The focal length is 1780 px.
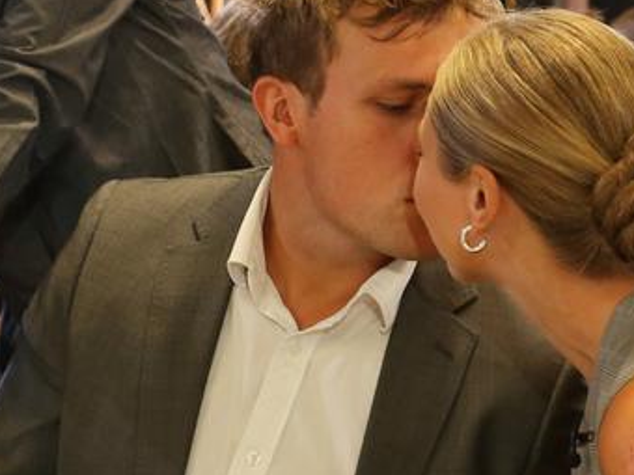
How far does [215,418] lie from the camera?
76.4 inches

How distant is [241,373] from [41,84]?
2.50ft

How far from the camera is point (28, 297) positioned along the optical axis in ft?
9.19

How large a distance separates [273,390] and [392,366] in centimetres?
14

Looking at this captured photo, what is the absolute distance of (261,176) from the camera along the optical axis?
2.10 m

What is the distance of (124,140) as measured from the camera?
2.76 meters

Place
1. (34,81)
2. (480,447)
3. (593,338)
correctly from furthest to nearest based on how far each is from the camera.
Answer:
(34,81), (480,447), (593,338)

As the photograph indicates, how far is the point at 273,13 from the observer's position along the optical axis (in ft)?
6.53

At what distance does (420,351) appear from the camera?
6.18 ft

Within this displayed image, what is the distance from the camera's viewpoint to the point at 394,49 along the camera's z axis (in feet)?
6.14

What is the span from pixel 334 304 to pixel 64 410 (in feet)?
1.04

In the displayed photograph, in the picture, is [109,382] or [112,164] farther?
[112,164]

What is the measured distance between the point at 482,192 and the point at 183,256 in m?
0.58

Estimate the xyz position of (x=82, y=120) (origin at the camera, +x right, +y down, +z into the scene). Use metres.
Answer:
(-0.35, -0.18, 2.73)

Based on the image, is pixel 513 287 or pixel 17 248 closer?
pixel 513 287

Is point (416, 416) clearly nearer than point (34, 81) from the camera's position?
Yes

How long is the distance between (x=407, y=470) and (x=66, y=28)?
103cm

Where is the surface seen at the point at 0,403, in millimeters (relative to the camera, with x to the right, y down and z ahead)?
(-356, 188, 2027)

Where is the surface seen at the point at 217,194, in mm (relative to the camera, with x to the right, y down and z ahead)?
(-116, -50, 2081)

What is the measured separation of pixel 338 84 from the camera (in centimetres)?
192

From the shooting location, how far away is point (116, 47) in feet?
9.00

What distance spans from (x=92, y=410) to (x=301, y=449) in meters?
0.24

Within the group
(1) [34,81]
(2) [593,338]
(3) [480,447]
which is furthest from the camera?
(1) [34,81]
